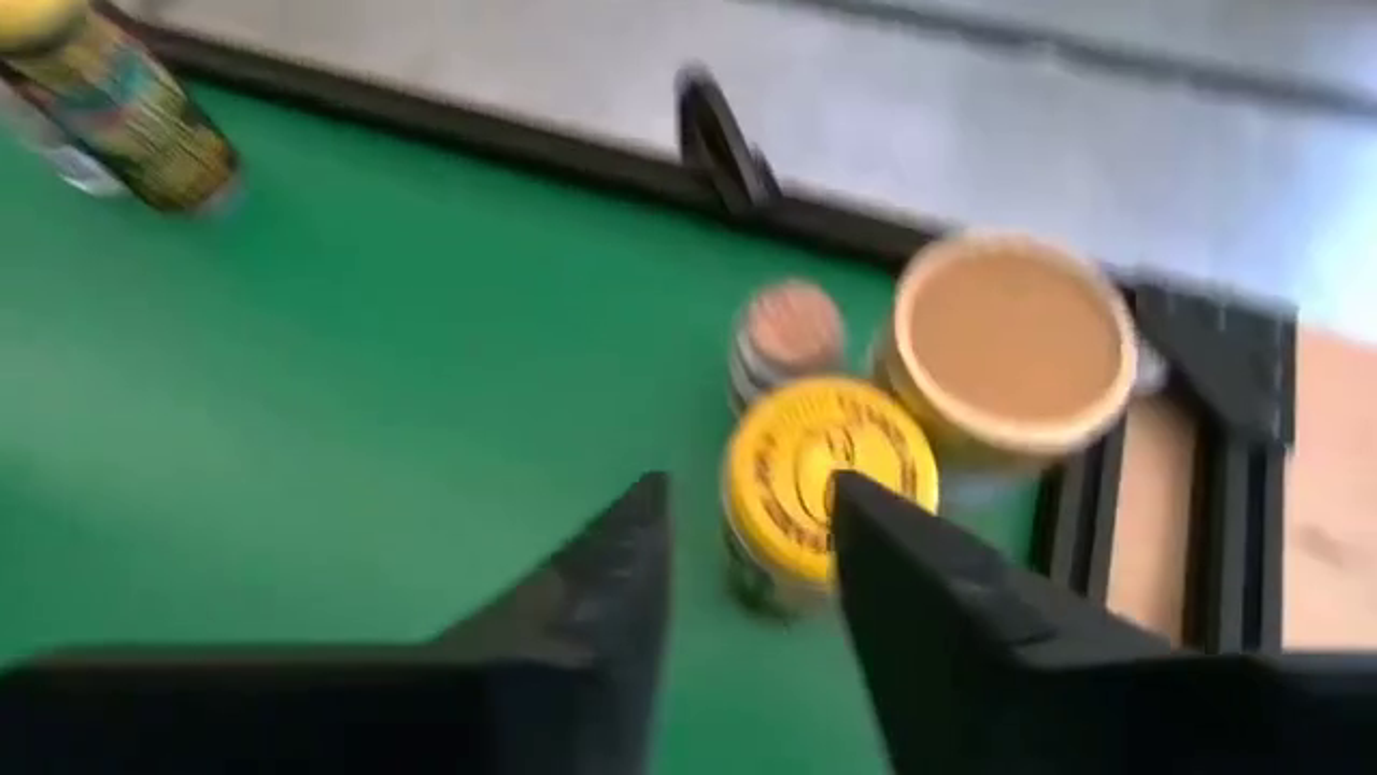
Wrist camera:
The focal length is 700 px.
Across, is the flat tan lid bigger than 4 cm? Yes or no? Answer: yes
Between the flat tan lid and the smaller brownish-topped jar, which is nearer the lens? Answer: the flat tan lid
